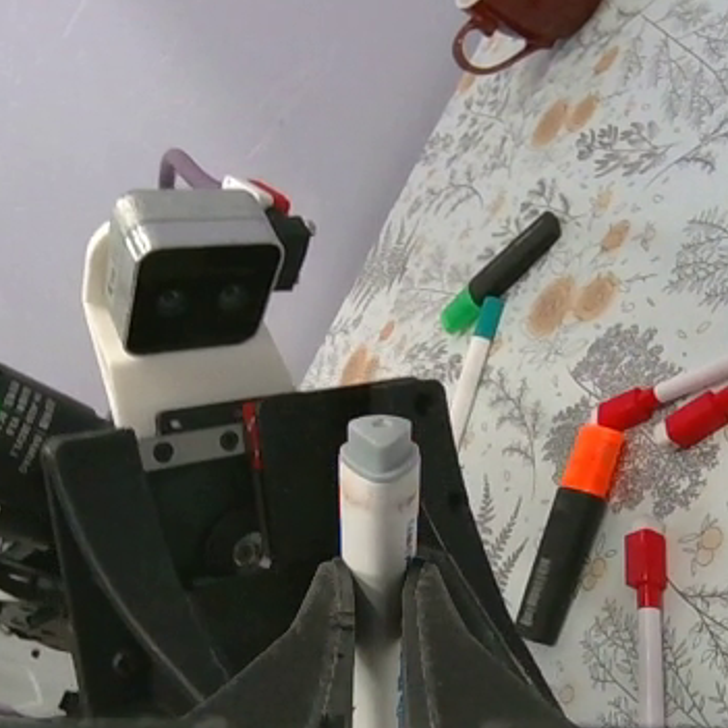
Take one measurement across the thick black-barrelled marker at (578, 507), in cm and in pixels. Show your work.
Real span ≈ 10.3 cm
Opposite edges: (537, 639), (604, 428)
Span in the image = √((604 − 537)² + (639 − 428)²) = 221 px
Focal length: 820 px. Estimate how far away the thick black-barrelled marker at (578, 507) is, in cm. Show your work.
Depth = focal length × real span / span in the image = 820 × 10.3 / 221 = 38.2 cm
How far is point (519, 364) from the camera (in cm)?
49.7
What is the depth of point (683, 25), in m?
0.484
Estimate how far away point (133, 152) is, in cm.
75.9
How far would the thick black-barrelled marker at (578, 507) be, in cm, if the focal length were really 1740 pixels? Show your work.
Depth = focal length × real span / span in the image = 1740 × 10.3 / 221 = 81.1 cm
